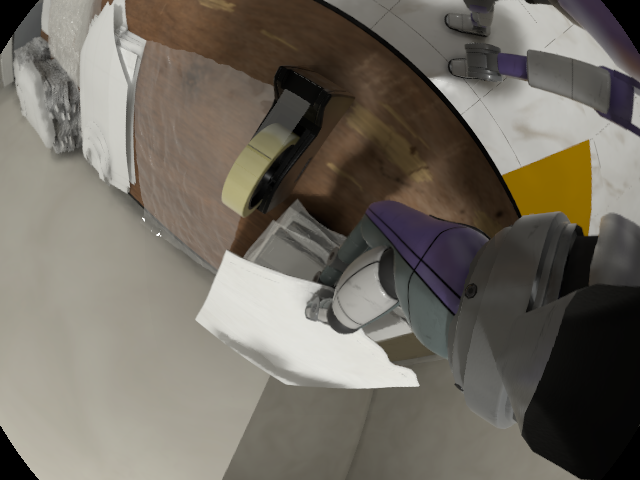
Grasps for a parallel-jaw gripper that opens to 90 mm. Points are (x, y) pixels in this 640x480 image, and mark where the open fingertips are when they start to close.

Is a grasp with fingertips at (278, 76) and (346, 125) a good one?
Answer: No

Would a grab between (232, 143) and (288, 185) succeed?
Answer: Yes

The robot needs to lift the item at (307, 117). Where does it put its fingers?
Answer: [[238, 119], [289, 194]]

